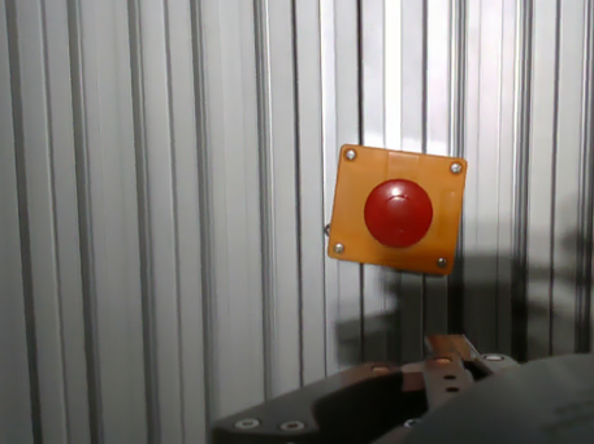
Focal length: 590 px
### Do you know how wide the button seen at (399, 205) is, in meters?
Around 0.039 m

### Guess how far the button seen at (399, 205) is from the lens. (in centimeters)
Around 33.7 cm

